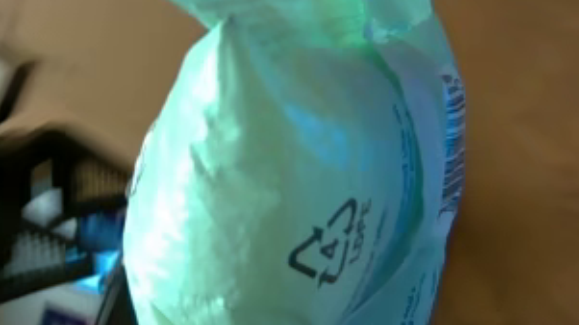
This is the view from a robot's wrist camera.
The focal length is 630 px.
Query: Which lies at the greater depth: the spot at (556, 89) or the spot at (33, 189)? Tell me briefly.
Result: Probably the spot at (556, 89).
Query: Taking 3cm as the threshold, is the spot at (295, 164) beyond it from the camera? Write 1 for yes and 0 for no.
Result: 1
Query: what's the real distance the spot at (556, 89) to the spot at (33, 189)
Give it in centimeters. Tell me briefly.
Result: The distance is about 40.4cm.
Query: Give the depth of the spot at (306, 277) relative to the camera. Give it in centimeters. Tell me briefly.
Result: Looks like 7.7cm.
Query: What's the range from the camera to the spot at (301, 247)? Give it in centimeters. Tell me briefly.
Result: I'd estimate 7.6cm.
